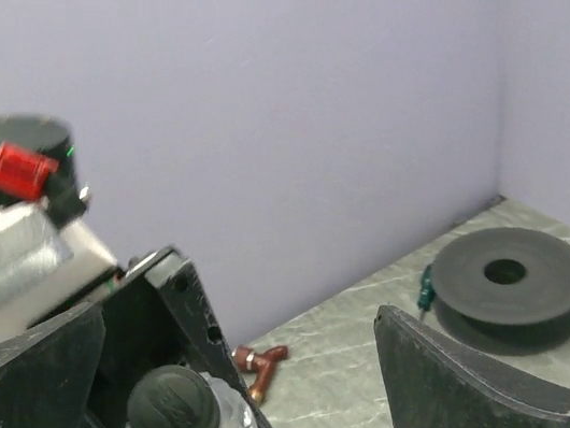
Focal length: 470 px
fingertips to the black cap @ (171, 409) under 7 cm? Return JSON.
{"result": true}
